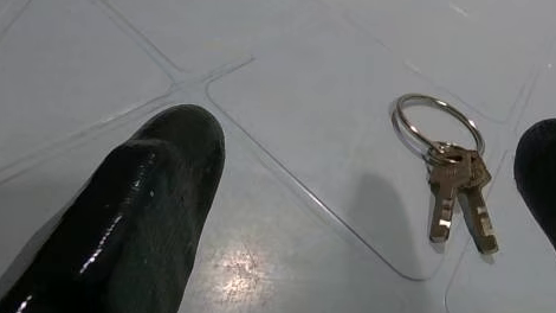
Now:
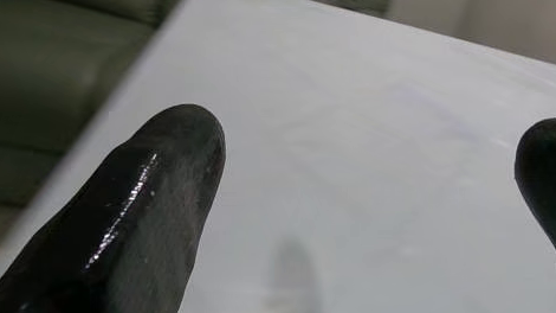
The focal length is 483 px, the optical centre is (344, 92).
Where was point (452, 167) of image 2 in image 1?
out of view
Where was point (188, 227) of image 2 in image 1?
on the gripper
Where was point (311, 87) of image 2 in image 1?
out of view
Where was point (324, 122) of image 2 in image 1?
out of view
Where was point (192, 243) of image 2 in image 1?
on the gripper
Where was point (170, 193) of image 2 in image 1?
on the gripper
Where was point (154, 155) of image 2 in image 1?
on the gripper
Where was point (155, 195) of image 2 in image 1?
on the gripper
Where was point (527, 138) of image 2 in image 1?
on the gripper
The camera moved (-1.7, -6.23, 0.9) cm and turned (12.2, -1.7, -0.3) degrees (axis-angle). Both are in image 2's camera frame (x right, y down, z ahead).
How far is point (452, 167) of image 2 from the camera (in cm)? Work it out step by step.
Same point in image 1: out of view, so can't triangulate
Depth: about 36.3 cm
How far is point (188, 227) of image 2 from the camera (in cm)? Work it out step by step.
Same point in image 1: it moves with the camera, so can't triangulate
Depth: about 8.3 cm
